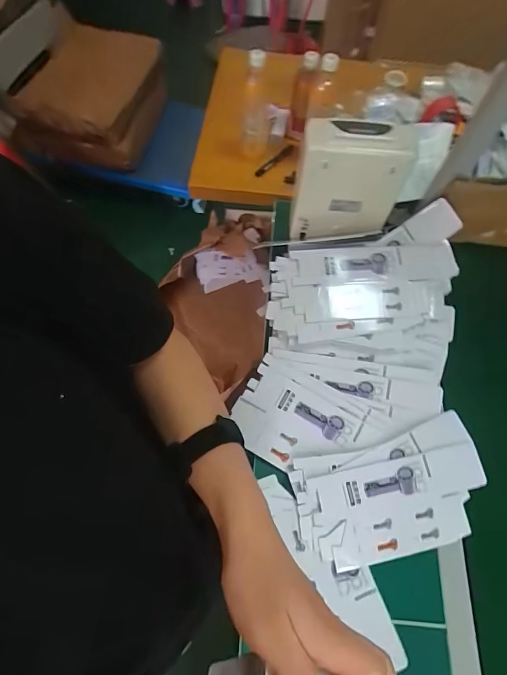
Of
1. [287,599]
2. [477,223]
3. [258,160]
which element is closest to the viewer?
[287,599]

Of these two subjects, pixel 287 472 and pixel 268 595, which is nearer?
pixel 268 595

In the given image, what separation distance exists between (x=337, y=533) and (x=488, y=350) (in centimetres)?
74.7

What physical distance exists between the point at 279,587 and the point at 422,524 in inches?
16.45

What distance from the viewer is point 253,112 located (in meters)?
0.856

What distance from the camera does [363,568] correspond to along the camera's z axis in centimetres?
53.9

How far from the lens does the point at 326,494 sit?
0.562 m

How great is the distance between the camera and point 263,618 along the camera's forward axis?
0.232 m

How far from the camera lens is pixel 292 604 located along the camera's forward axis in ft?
0.777

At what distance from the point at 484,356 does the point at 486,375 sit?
0.193 ft

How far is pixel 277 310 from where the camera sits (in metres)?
0.637

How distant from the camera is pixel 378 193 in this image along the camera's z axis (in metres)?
0.651

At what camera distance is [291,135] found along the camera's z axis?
92.4 cm

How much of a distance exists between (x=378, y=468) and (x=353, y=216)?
479 millimetres

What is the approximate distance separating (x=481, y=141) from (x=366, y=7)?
4.852 ft

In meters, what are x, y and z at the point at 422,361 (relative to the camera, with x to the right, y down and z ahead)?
(0.304, 0.044, 0.638)

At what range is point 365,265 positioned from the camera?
2.114 ft

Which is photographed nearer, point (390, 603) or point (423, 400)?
point (390, 603)

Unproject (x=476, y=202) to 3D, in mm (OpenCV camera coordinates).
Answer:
(431, -261, 684)

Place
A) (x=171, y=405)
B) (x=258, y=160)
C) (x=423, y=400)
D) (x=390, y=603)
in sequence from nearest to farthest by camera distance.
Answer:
(x=171, y=405), (x=390, y=603), (x=423, y=400), (x=258, y=160)

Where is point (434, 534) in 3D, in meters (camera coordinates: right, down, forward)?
(0.284, 0.309, 0.554)

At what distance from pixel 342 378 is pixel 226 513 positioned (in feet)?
1.298

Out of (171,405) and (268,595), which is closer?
(268,595)
